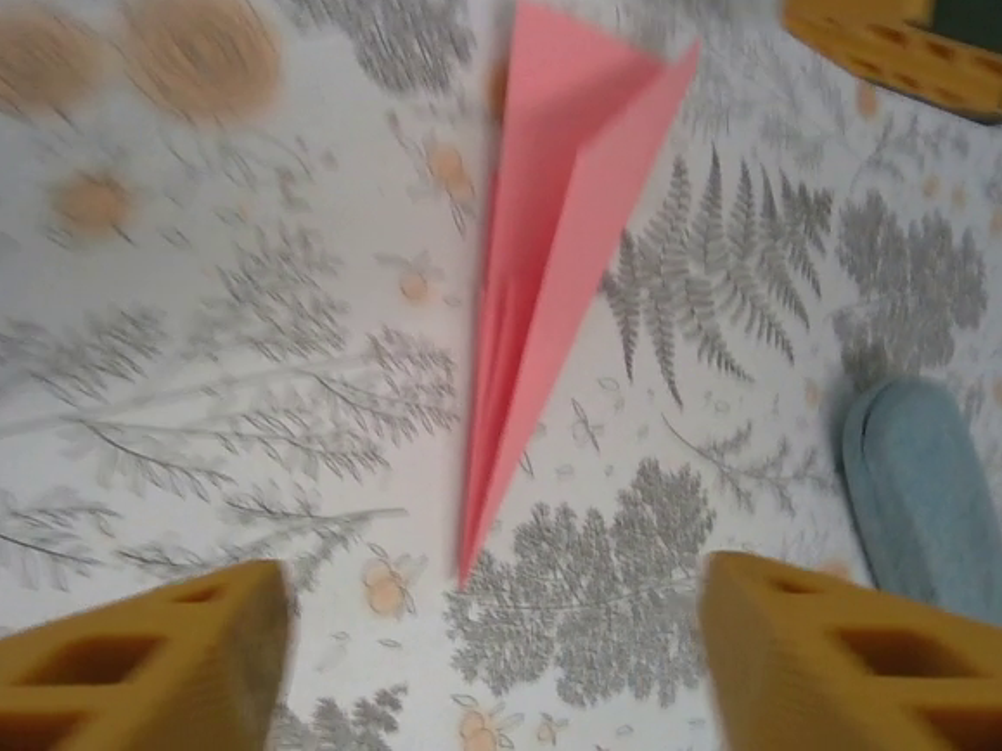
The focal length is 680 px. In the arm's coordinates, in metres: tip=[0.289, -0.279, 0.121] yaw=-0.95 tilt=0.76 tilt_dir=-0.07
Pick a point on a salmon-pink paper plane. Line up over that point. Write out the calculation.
Salmon-pink paper plane: at (594, 102)
Going straight down, the gripper lands at: (290, 505)
Offset right in the image ~ 0.109 m
Offset up in the image ~ 0.139 m
Image right, in the arm's axes = (cos(yaw), sin(yaw)) = (cos(-0.95), sin(-0.95)) = (0.582, -0.813)
Image up, in the arm's axes = (-sin(yaw), cos(yaw)) = (0.813, 0.582)
Move = offset right * image right + offset up * image up = 0.109 * (0.582, -0.813) + 0.139 * (0.813, 0.582) = (0.176, -0.008) m
Goal = tip + move = (0.289, -0.279) + (0.176, -0.008) = (0.465, -0.287) m
Distance to move = sqrt(0.176**2 + (-0.008)**2) = 0.176 m
Lined up before the move (within 0.02 m)? 0.176 >= 0.02, so no
